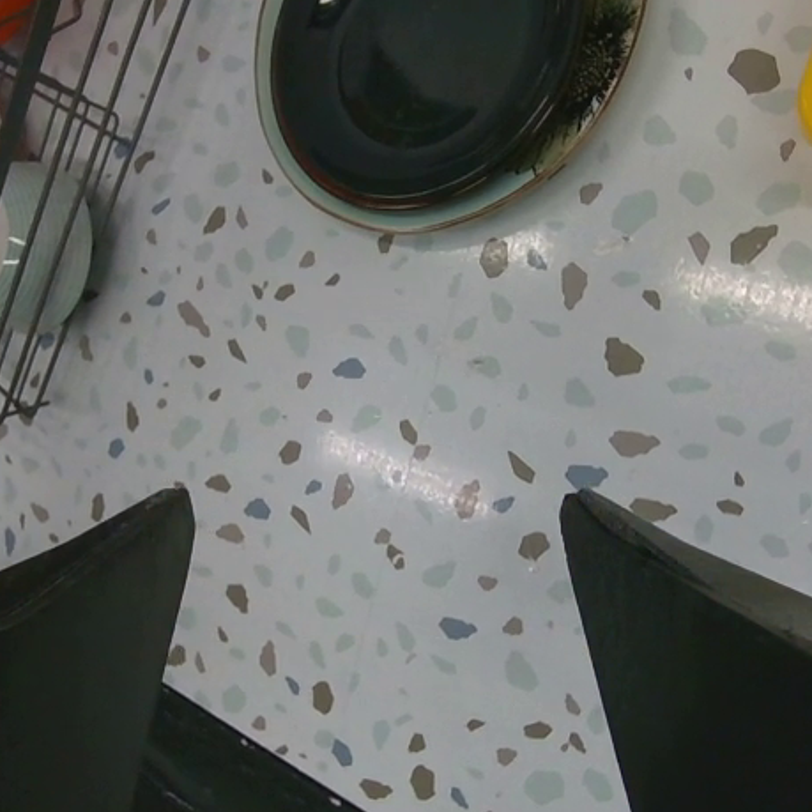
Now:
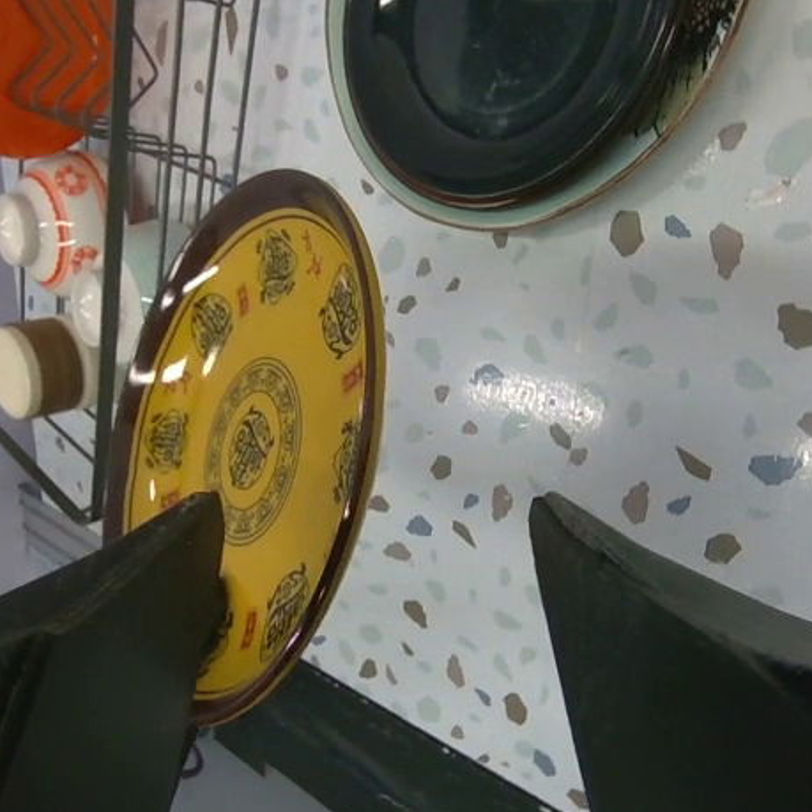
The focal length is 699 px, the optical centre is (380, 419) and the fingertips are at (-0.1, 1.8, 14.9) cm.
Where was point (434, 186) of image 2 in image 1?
[335, 179]
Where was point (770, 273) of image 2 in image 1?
[604, 310]
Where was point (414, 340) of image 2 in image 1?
[286, 327]
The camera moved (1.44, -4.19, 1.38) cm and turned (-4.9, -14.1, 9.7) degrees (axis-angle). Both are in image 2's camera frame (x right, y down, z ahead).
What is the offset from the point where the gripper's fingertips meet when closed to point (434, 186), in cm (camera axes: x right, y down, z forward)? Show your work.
In image 1: (335, 179)
Lens distortion: small
With the camera's turn undone = (335, 179) rotated by (4.9, 14.1, -9.7) degrees = (462, 105)
Disparity in y = 105 − 186 = -81 px
Pixels from centre = 105 − 419 = -314 px
Depth = (focal length × move down − pixels from centre × move ahead) / disparity = (699 × (-4.19) − (-314) × 1.38) / (-81) = (-2928.81 − (-433.32)) / (-81) = -2495.49 / (-81) = 30.8 cm
Right of the camera = (x − centre x) × depth / focal length = (434 − 380) × 30.8 / 699 = 2.4 cm
Down from the camera = (y − centre y) × depth / focal length = (186 − 419) × 30.8 / 699 = -10.3 cm
Offset = (right, down, depth) − fingertips = (2.4, -10.3, 30.8) − (-0.1, 1.8, 14.9) = (2.5, -12.1, 15.9) cm
Between the fingers? no
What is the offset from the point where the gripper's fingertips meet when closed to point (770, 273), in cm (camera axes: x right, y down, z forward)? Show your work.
In image 1: (604, 310)
Lens distortion: small
With the camera's turn undone = (604, 310) rotated by (4.9, 14.1, -9.7) degrees = (790, 173)
Disparity in y = 173 − 273 = -100 px
Pixels from centre = 173 − 419 = -246 px
Depth = (focal length × move down − pixels from centre × move ahead) / disparity = (699 × (-4.19) − (-246) × 1.38) / (-100) = (-2928.81 − (-339.48)) / (-100) = -2589.33 / (-100) = 25.9 cm
Right of the camera ≈ 14.7 cm
Down from the camera ≈ -5.5 cm
Offset = (right, down, depth) − fingertips = (14.7, -5.5, 25.9) − (-0.1, 1.8, 14.9) = (14.8, -7.3, 11.0) cm
Between the fingers? no
